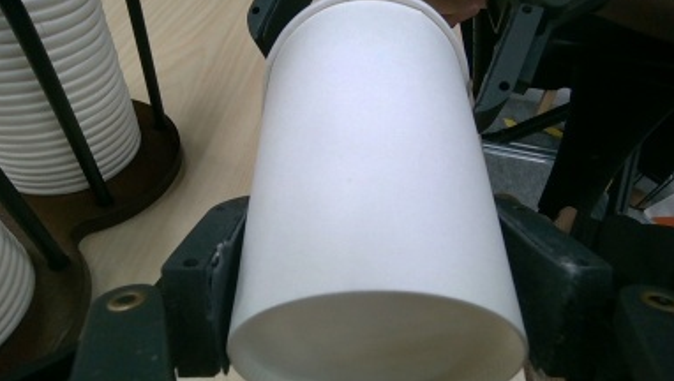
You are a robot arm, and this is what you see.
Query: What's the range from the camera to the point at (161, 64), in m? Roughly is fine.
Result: Maybe 0.31 m.
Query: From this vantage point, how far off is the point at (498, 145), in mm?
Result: Somewhere near 1471 mm.
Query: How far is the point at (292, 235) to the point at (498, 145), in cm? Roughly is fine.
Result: About 155 cm apart.
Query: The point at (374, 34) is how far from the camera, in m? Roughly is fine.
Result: I'd estimate 0.09 m.
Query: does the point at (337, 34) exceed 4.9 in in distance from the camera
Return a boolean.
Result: False
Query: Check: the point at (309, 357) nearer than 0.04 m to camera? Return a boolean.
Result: False
